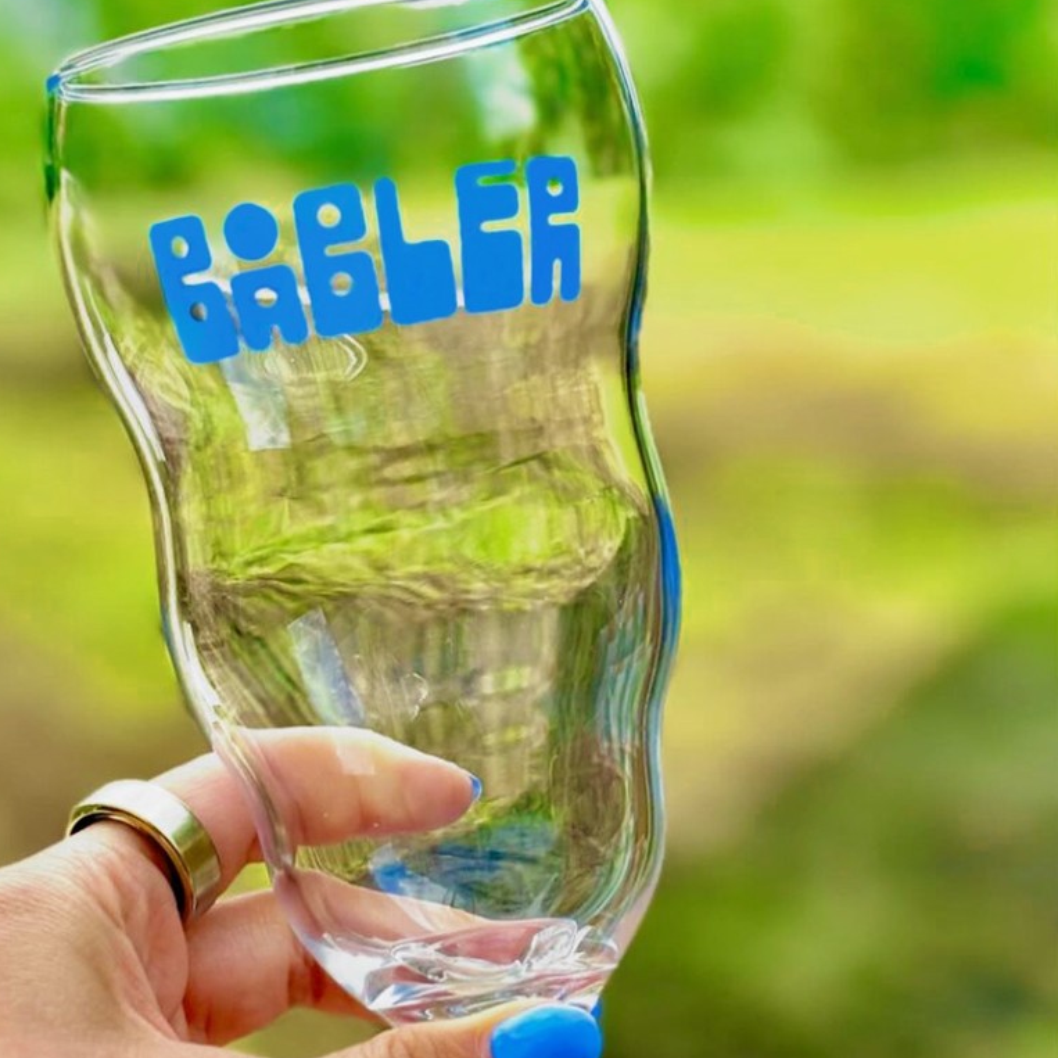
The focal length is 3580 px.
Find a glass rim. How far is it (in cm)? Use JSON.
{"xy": [326, 7], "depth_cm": 42.4}
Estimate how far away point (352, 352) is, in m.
0.427
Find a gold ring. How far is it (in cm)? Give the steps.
Position in the image: (162, 834)
Endpoints: (103, 785), (219, 886)
Size in pixels = √((219 - 103)² + (886 - 785)²) = 154 px
True size ≈ 2.2 cm
Depth = focal length × true size / size in pixels = 3580 × 2.2 / 154 = 51.1 cm
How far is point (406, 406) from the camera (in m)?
0.427
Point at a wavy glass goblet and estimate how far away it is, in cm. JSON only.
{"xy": [412, 556], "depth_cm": 43.2}
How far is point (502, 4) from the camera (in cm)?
43.2
